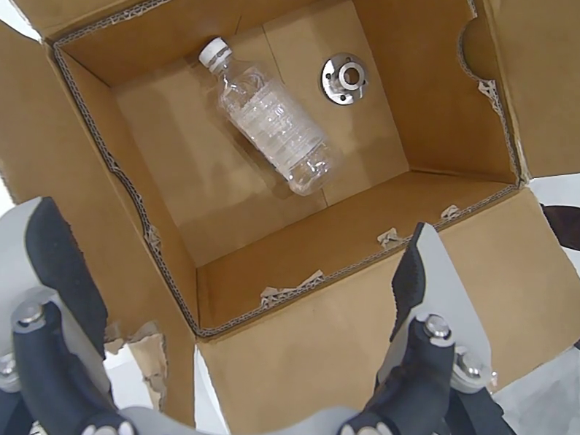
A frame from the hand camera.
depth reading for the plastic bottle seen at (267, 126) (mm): 360
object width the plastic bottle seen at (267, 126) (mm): 64
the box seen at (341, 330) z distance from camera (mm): 259
